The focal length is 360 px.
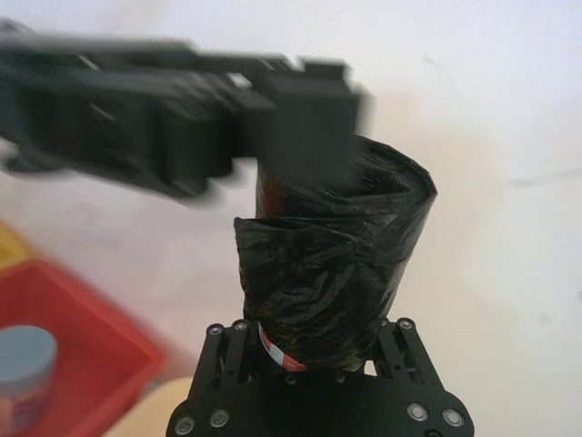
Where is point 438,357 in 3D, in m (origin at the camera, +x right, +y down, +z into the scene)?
(0.104, 0.099, 0.253)

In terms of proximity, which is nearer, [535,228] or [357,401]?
[357,401]

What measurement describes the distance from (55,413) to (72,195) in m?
0.195

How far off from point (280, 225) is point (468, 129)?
16.6 cm

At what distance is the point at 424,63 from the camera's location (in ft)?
0.694

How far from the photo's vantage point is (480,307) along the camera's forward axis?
236mm

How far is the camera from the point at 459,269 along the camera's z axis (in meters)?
0.235

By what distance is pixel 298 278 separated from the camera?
0.104 m

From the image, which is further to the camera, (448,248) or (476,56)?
(448,248)

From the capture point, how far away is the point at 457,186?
0.729 feet

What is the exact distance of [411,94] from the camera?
0.218 meters

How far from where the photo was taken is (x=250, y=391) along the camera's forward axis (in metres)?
0.107

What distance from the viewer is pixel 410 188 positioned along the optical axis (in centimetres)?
10.2

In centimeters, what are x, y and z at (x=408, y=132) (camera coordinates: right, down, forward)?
(7.3, -5.4, 22.4)

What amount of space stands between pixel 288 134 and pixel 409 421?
0.082m

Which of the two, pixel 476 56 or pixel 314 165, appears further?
pixel 476 56

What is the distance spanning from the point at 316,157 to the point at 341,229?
25 mm
